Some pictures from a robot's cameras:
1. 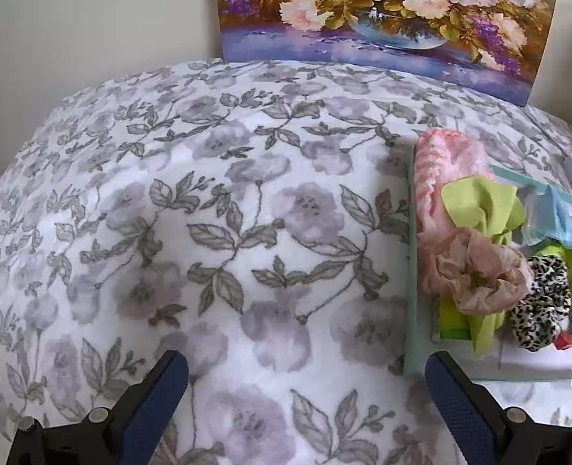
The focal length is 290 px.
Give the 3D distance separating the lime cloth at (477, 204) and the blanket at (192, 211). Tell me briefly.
Somewhere around 10.8 inches.
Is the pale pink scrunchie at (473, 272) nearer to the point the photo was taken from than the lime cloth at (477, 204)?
Yes
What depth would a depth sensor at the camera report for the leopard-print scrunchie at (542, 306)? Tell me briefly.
6.7 inches or so.
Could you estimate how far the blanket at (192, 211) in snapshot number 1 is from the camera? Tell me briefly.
11.4 inches.
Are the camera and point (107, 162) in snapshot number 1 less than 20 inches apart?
Yes
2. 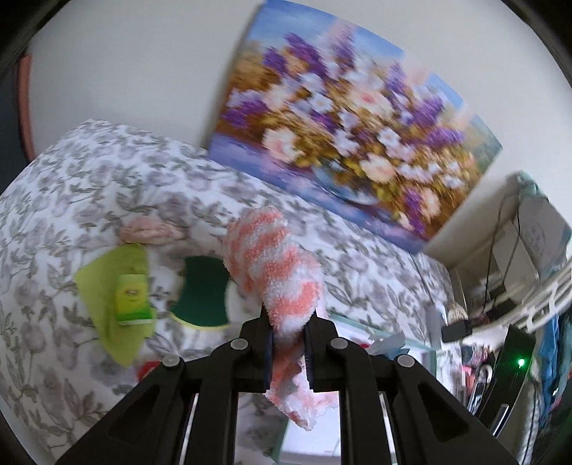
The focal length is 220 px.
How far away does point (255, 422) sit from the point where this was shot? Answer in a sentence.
It's roughly 8.3 inches from the lens.
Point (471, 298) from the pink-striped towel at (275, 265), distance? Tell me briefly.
Straight line: 37.9 inches.
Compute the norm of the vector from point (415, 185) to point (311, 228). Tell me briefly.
About 10.1 inches.
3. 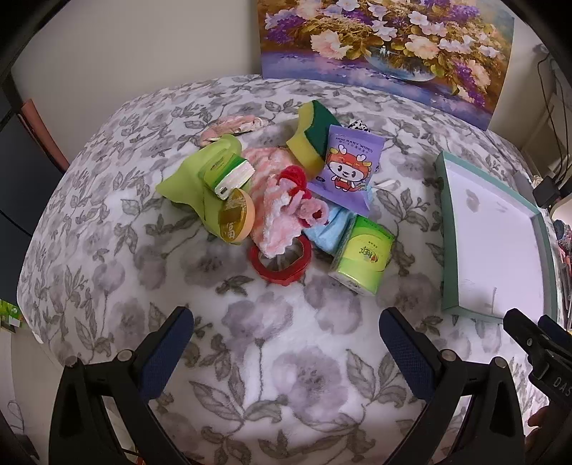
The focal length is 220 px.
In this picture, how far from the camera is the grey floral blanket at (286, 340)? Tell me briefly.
Estimated at 7.2 inches.
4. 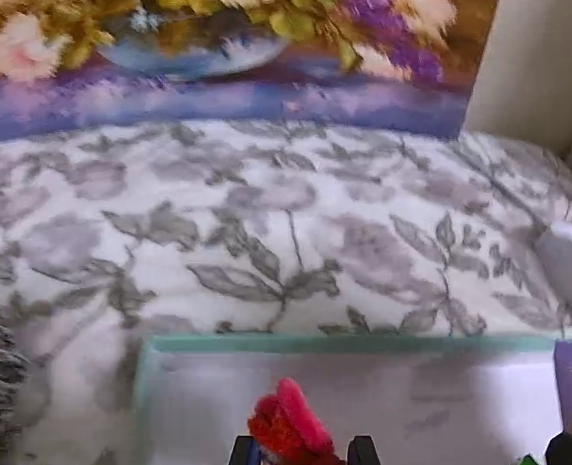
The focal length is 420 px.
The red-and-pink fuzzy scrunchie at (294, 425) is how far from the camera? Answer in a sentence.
Its depth is about 4.3 inches.
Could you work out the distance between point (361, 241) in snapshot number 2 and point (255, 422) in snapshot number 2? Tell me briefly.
16.1 inches or so.
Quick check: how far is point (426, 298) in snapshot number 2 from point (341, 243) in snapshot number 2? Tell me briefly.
Just about 10.6 inches.
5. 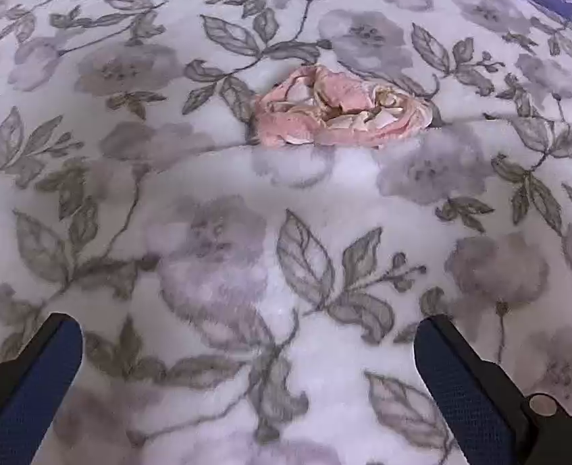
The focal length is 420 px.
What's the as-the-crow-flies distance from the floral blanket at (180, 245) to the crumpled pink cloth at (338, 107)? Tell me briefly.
About 4.3 inches, straight-line.
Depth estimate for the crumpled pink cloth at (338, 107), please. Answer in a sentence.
That's 8.1 inches.
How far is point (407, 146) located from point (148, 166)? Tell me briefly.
Best guess: 5.7 inches.
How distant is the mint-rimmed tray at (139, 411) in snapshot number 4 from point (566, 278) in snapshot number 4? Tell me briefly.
Estimated: 13.1 inches.
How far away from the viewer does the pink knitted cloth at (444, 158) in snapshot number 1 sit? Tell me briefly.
Somewhere near 9.5 inches.
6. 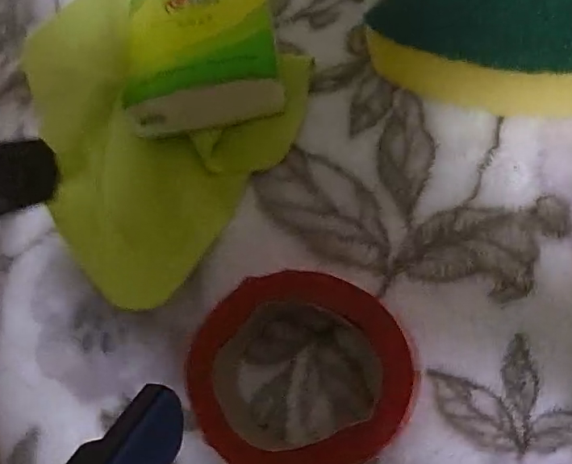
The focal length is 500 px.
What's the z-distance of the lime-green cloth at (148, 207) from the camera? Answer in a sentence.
The lime-green cloth at (148, 207) sits about 5.8 inches away.
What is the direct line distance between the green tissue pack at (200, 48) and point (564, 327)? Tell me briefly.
About 4.9 inches.
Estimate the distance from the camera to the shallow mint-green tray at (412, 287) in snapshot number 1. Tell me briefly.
8.8 inches, roughly.
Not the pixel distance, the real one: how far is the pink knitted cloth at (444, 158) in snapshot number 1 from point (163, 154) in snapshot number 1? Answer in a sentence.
The distance is about 12.6 inches.
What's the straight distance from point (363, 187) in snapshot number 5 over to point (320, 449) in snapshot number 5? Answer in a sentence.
That's roughly 5.4 inches.
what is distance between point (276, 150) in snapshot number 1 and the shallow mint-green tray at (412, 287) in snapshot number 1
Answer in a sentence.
That's roughly 8.2 inches.
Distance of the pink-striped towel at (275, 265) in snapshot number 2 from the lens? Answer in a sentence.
The depth is 4.3 inches.
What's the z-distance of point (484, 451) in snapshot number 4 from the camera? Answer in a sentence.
It's 7.6 inches away.
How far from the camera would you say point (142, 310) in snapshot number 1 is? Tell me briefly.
Somewhere near 9.2 inches.
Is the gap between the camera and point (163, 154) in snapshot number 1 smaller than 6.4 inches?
No
